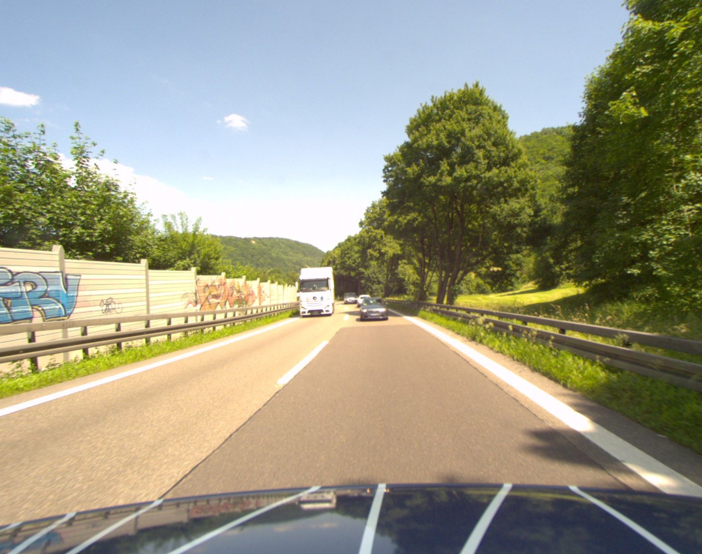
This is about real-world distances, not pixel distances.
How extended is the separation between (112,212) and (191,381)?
1018 centimetres

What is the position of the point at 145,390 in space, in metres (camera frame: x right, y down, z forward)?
(-3.98, 2.25, 7.58)

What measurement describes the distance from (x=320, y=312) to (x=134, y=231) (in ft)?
45.1

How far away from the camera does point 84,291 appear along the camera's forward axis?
39.8ft

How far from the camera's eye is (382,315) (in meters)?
21.4

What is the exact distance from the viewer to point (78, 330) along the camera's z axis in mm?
9883

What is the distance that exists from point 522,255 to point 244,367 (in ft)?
71.8

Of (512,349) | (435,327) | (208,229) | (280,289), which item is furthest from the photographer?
(280,289)

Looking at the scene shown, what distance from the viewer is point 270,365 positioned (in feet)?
31.1

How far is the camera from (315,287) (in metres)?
29.6

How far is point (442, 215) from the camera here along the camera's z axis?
1330 inches

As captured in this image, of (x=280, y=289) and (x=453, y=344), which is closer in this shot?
(x=453, y=344)

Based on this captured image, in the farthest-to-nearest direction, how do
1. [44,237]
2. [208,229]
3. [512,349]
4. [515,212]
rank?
[208,229] → [515,212] → [44,237] → [512,349]

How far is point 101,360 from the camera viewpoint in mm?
10771

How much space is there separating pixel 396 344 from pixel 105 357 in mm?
8592

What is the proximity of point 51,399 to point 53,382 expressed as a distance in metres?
1.10

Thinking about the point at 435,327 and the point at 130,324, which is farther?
the point at 435,327

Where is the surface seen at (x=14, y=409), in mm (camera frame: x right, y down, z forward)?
(-5660, 2280, 6746)

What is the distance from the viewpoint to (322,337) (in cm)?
1501

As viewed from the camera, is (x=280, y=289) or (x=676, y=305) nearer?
(x=676, y=305)

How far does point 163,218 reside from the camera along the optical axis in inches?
900

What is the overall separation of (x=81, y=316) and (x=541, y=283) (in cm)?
5910

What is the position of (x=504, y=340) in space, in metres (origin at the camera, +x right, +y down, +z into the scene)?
(4.18, 1.69, 9.55)
